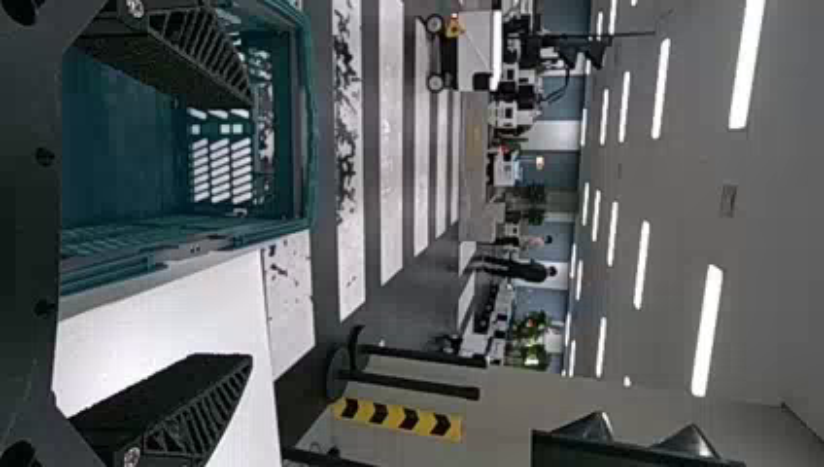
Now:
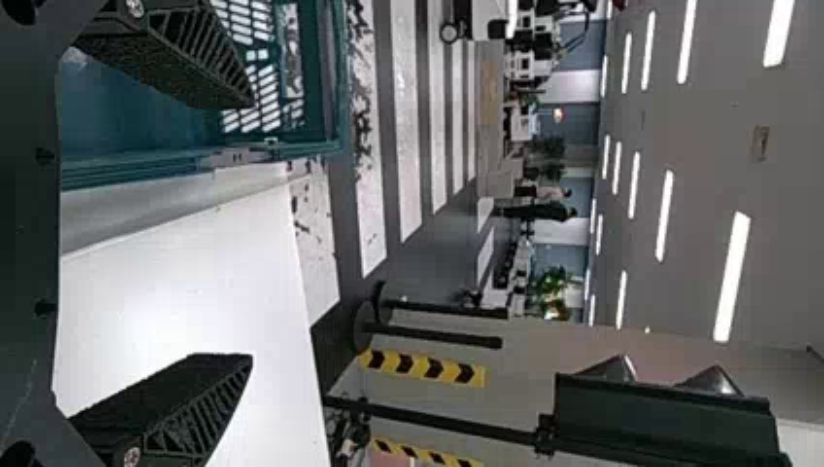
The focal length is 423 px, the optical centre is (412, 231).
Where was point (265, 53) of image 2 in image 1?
[239, 128]
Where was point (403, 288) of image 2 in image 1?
[381, 333]
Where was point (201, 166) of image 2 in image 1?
[152, 265]
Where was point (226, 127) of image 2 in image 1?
[196, 196]
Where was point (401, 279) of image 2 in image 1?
[379, 323]
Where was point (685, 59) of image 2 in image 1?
[658, 117]
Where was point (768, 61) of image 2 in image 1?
[733, 124]
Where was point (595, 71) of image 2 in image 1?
[576, 121]
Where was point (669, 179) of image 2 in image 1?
[646, 230]
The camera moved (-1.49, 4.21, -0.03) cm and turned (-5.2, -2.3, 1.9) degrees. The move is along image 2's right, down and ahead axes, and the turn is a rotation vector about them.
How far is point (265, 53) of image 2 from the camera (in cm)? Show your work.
In image 1: (239, 128)
Lens distortion: small
With the camera's turn undone = (239, 128) rotated by (5.2, 2.3, -1.9) degrees = (250, 94)
Disparity in y = 94 - 53 = 41 px
Pixels from centre = 94 - 231 = -137 px
Depth = (focal length × move down - pixels from centre × move ahead) / disparity = (423 × 4.21 - (-137) × (-0.03)) / 41 = (1780.83 - 4.11) / 41 = 1776.72 / 41 = 43.3 cm
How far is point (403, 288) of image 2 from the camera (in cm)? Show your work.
In image 1: (381, 333)
Lens distortion: small
With the camera's turn undone = (381, 333) rotated by (5.2, 2.3, -1.9) degrees = (401, 294)
Disparity in y = 294 - 288 = 6 px, too small to triangulate
Depth by eye ≈ 346.9 cm
